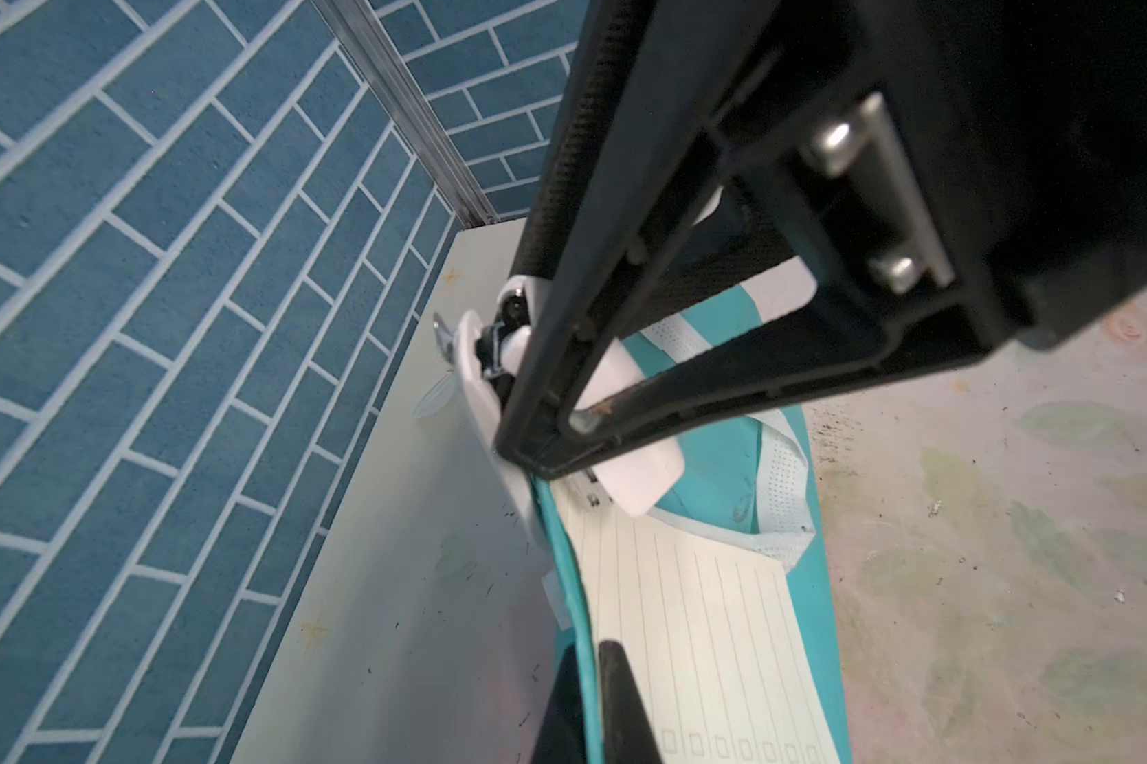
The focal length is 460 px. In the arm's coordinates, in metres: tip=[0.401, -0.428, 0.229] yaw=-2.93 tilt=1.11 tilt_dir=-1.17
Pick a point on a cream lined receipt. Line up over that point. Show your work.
Cream lined receipt: at (713, 624)
Where the gripper would land: (731, 698)
Gap right in the image ≈ 0.019 m, after correcting for the viewing angle (in raw pixels, the point is left of the landing spot)
Gap up in the image ≈ 0.010 m
Image right, in the arm's axes = (cos(yaw), sin(yaw)) = (cos(-2.93), sin(-2.93)) = (-0.978, -0.210)
Image up, in the arm's axes = (-sin(yaw), cos(yaw)) = (0.210, -0.978)
Move = gap right × image right + gap up × image up = 0.019 × (-0.978, -0.210) + 0.010 × (0.210, -0.978) = (-0.016, -0.014) m
Target = tip + move = (0.401, -0.428) + (-0.016, -0.014) = (0.385, -0.442) m
Distance to move = √((-0.016)² + (-0.014)²) = 0.021 m
Lined up before the move (within 0.02 m)? 0.021 ≥ 0.02, so no
